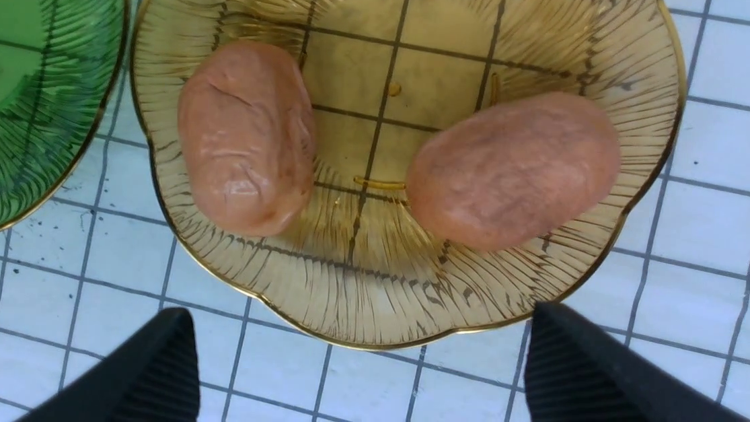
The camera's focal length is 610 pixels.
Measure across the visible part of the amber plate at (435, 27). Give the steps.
Physical span ~ 24.5 cm
Edges: (149, 143), (672, 143)
Apparent span = 672 - 149 = 523 px
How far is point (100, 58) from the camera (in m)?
0.32
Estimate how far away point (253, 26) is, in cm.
33.2
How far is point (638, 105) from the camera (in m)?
0.28
